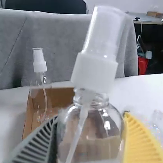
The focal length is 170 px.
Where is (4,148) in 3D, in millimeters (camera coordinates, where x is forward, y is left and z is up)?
(340, 151, -130)

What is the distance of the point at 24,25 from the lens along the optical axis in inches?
17.94

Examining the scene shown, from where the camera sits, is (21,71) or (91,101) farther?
(21,71)

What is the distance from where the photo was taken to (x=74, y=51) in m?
0.541

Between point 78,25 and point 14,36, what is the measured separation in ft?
0.595

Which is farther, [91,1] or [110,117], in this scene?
[91,1]

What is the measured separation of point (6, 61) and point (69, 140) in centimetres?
46.8

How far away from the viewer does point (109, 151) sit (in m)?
0.096

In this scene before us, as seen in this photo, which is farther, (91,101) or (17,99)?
(17,99)

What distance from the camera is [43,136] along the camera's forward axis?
0.097 meters

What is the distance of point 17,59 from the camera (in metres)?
0.507

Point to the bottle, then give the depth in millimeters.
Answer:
(90, 126), 94 millimeters

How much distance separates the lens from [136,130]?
9.8 cm

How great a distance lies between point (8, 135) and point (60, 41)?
0.284 metres

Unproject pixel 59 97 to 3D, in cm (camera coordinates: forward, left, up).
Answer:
(45.5, 5.6, -4.2)

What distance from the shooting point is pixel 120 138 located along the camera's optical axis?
0.321 feet

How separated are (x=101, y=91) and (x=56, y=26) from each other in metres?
0.432

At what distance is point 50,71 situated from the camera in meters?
0.556
